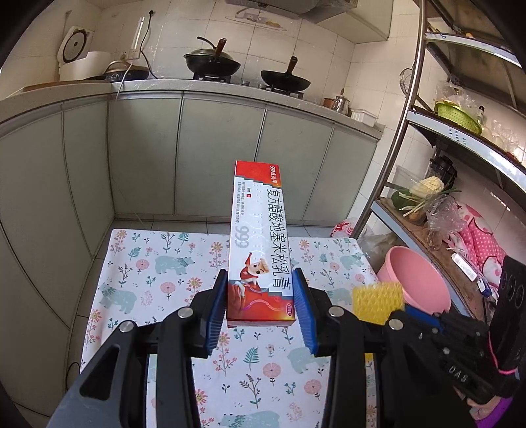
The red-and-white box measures 3.8 centimetres across.
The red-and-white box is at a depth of 13.0 centimetres.
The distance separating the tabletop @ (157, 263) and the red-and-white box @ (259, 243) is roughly 23.7 centimetres.
